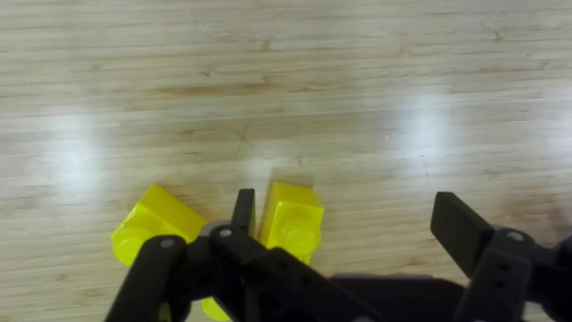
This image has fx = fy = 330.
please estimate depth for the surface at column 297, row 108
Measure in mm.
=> Approximately 229 mm
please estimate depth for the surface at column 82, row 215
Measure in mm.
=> Approximately 237 mm
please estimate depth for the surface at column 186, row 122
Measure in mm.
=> Approximately 225 mm
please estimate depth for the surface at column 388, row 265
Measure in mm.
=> Approximately 271 mm
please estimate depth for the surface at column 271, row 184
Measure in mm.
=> Approximately 244 mm
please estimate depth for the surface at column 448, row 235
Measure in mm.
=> Approximately 146 mm
